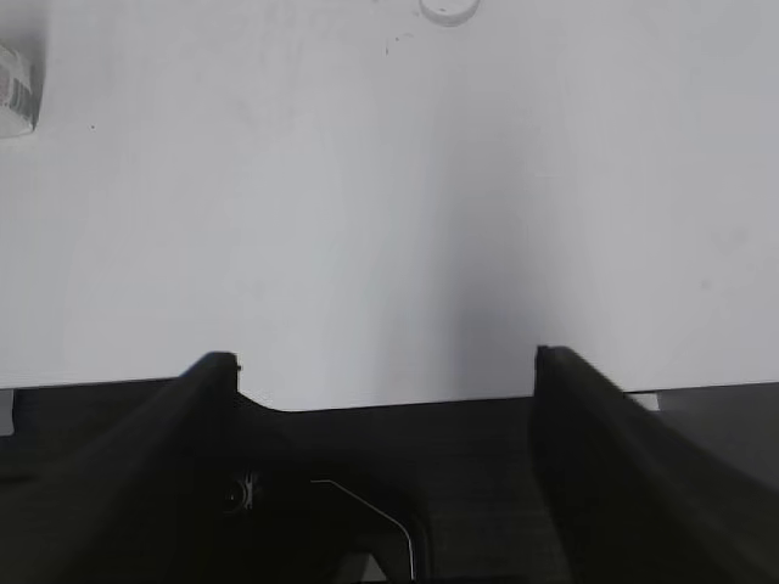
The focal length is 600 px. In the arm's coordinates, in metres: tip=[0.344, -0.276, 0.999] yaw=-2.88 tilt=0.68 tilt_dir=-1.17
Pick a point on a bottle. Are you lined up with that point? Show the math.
Bottle: at (15, 91)
Spot straight below the gripper: (424, 410)
Offset right in the image ≈ -0.251 m
Offset up in the image ≈ 0.197 m
Image right, in the arm's axes = (cos(yaw), sin(yaw)) = (cos(-2.88), sin(-2.88)) = (-0.966, -0.259)
Image up, in the arm's axes = (-sin(yaw), cos(yaw)) = (0.259, -0.966)
Move = offset right × image right + offset up × image up = -0.251 × (-0.966, -0.259) + 0.197 × (0.259, -0.966) = (0.293, -0.125) m
Target = tip + move = (0.344, -0.276) + (0.293, -0.125) = (0.637, -0.401) m
Length of the move = √(0.293² + (-0.125)²) = 0.319 m
Lined up (within 0.02 m)? 0.319 ≥ 0.02, so no
